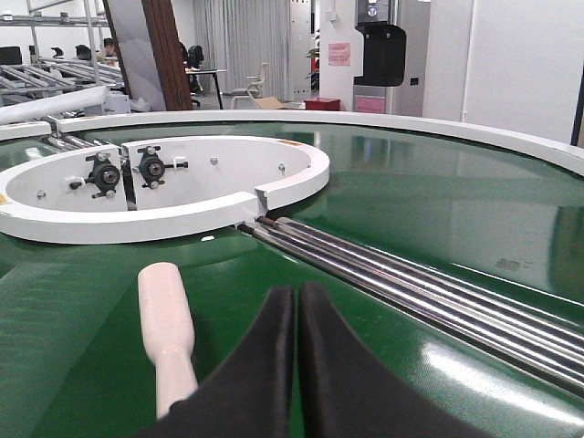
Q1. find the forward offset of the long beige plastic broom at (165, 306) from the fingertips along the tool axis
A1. Around 21.6 centimeters.

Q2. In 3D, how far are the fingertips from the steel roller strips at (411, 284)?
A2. Around 41.8 centimeters.

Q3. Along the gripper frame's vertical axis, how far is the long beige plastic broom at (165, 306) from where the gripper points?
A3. 14.0 centimeters down.

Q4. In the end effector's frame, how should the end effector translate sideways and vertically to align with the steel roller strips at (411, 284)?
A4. 13.8 centimeters right / 19.7 centimeters down.

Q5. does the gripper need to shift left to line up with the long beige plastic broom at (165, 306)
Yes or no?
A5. Yes.

